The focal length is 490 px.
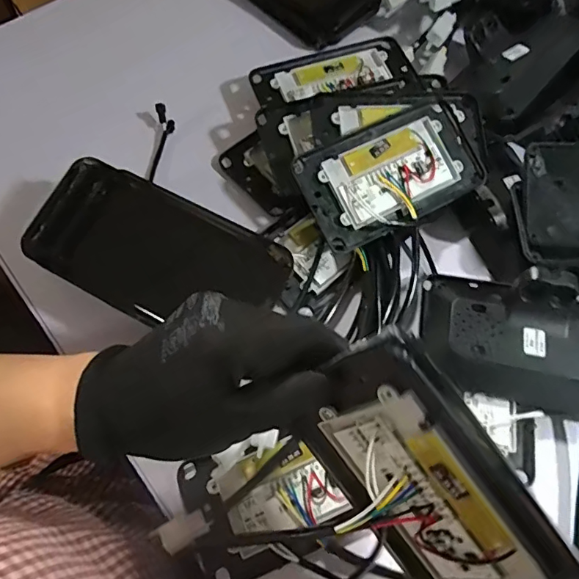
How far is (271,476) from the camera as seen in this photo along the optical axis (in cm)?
34.8

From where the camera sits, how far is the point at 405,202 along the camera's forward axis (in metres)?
0.408

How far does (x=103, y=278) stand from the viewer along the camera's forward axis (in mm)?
357

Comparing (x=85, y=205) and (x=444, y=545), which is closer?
(x=444, y=545)

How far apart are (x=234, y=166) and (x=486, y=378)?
28.8 cm

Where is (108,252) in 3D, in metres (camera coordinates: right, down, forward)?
(-0.134, -0.028, 0.362)

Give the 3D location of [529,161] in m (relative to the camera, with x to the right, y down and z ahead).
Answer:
(0.204, -0.109, 0.417)

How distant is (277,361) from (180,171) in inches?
11.23

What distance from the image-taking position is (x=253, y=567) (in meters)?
0.326

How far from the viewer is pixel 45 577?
0.234 meters

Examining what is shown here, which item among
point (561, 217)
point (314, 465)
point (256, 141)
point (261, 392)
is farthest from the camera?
point (256, 141)

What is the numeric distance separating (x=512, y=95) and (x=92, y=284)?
408mm

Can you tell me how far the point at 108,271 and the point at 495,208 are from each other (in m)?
0.308

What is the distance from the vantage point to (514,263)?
410 millimetres

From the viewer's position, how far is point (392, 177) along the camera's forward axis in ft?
1.347

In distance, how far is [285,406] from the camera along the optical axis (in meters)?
0.228

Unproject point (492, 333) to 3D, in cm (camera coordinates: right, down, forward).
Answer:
(15.3, 3.3, 37.0)

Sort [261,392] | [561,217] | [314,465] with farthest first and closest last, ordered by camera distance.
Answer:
[561,217] > [314,465] > [261,392]

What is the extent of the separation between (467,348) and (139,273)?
0.817 feet

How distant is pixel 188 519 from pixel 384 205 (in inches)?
10.96

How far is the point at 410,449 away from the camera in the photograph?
22.5 cm

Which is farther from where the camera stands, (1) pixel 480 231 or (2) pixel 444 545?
(1) pixel 480 231

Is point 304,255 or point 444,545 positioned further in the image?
point 304,255
